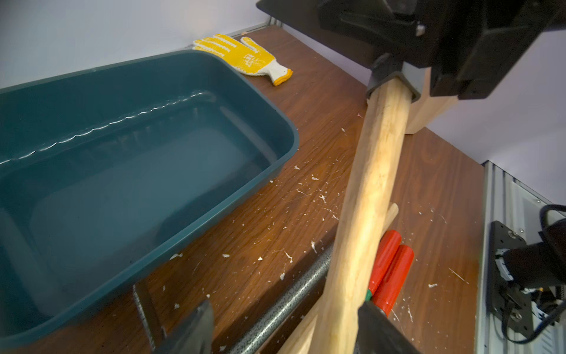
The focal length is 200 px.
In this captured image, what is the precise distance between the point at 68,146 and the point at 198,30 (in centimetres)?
36.3

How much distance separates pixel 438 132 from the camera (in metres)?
0.549

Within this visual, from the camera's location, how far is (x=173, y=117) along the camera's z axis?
33.3 centimetres

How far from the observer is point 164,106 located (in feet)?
1.093

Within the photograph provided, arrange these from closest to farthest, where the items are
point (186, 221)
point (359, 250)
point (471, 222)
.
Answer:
point (359, 250)
point (186, 221)
point (471, 222)

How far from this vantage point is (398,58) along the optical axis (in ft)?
0.428

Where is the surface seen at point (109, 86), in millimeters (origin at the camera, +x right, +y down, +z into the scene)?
(-236, -135, 270)

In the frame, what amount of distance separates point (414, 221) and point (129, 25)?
0.608 m

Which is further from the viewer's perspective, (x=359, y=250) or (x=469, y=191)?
(x=469, y=191)

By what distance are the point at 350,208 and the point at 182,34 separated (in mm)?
529

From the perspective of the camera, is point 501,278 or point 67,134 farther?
point 501,278

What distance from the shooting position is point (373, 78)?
140mm

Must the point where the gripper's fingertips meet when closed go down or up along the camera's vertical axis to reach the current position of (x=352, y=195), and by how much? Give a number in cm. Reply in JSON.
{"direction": "up", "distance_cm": 4.9}

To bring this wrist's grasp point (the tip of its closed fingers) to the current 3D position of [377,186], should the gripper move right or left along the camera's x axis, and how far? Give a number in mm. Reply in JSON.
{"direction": "right", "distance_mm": 55}

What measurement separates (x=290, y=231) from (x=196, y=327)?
0.713 ft

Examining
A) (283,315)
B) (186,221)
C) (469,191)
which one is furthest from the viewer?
(469,191)

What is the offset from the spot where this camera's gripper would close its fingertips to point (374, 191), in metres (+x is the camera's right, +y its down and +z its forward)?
(0.054, -0.051, 0.022)

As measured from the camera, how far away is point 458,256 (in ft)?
1.154

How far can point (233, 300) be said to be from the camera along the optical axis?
0.232 m

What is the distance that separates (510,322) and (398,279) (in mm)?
211

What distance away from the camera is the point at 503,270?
345 mm

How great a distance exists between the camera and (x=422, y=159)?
18.25 inches

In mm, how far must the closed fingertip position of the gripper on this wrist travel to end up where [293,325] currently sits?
168

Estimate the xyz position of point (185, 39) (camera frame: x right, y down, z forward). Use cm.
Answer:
(-22.1, -32.1, 44.7)

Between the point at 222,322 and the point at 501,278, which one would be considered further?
the point at 501,278

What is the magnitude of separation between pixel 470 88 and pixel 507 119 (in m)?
0.558

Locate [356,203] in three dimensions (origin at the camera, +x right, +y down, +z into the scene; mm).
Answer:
(43, 6, 117)
